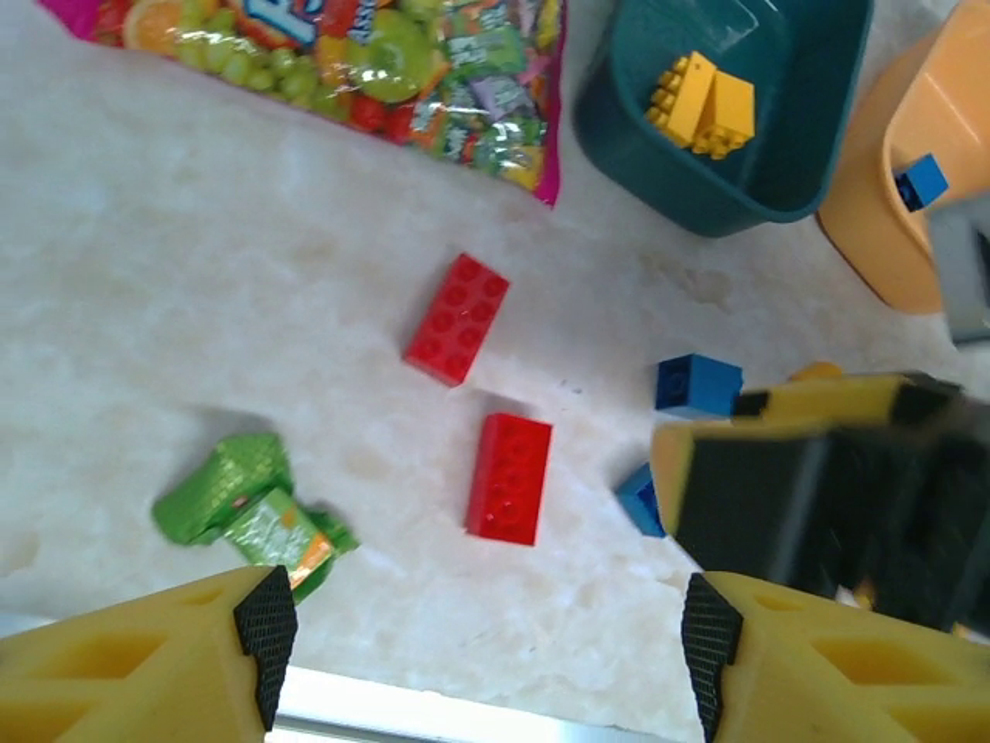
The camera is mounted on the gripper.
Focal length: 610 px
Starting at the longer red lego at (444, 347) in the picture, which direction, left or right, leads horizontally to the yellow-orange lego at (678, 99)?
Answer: right
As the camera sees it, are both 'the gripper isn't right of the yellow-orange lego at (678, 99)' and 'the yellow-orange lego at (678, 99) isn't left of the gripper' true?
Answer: yes
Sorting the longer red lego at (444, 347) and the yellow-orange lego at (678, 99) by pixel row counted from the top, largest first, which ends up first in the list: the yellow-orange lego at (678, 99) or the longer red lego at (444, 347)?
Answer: the longer red lego
